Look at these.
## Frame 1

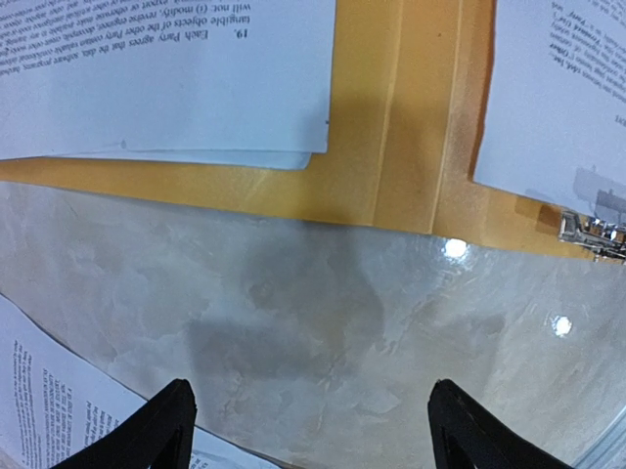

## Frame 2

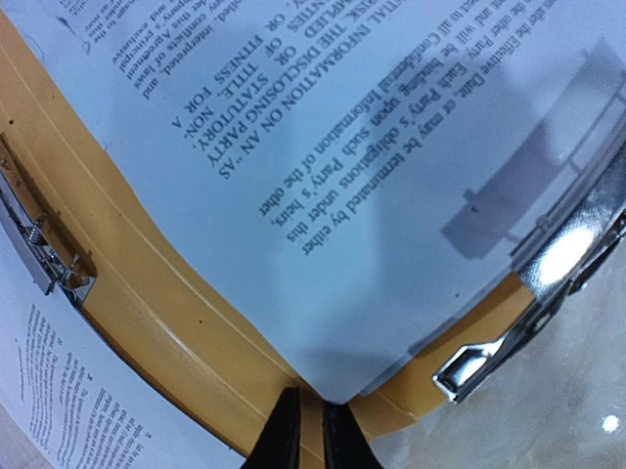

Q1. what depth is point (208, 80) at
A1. 7.4 centimeters

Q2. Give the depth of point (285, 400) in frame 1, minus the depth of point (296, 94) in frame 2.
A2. 5.8 centimeters

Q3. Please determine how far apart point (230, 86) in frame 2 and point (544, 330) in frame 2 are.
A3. 10.5 centimeters

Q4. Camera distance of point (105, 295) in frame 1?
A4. 11.8 centimeters

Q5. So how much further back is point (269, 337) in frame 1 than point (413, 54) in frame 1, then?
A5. 2.9 centimeters

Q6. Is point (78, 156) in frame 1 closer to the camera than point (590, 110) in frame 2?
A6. No

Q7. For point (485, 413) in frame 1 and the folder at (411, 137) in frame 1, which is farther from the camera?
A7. The folder at (411, 137) in frame 1

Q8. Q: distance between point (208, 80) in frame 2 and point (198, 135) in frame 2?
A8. 1.4 centimeters

